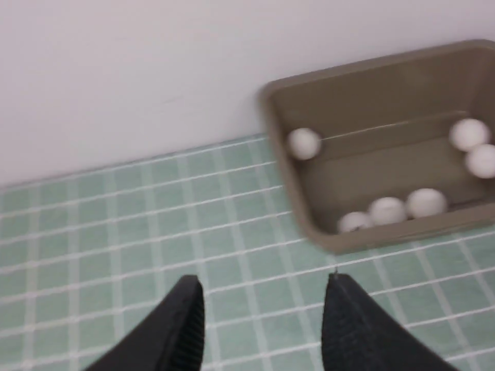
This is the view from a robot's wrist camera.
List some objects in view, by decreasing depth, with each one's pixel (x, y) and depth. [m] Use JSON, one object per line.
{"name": "white ball", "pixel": [303, 144], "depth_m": 0.537}
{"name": "white ball", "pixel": [466, 134], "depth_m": 0.521}
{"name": "white ball", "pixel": [421, 202], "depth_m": 0.481}
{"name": "white ball", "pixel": [384, 211], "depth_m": 0.478}
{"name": "white ball", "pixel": [353, 221], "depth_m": 0.475}

